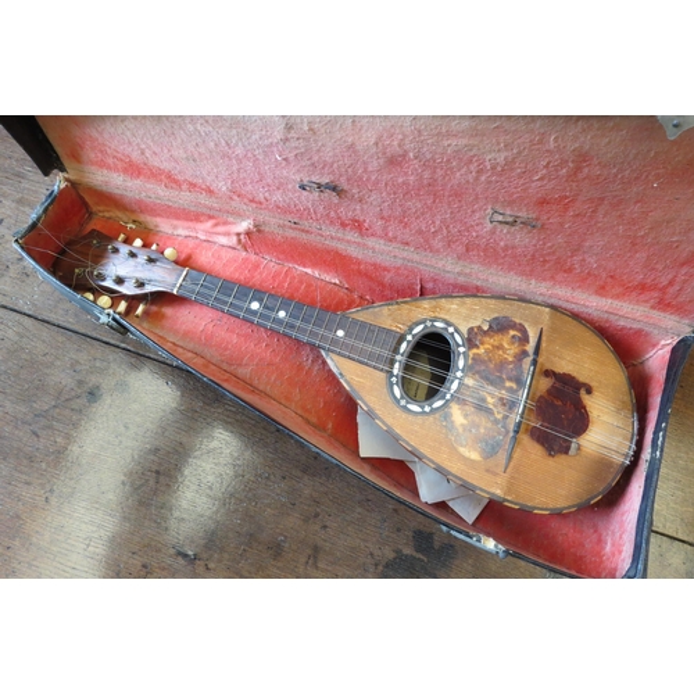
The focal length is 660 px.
In reality, the mandolin soundhole seen at column 428, row 367 is 6.8 cm wide.
From the image, the width of the mandolin neck seen at column 293, row 319 is estimated at 3.4 cm.
The headstock seen at column 115, row 267 measures 6.9 cm across.
A ruler laid along the mandolin seen at column 437, row 372 would read about 56.5 cm.
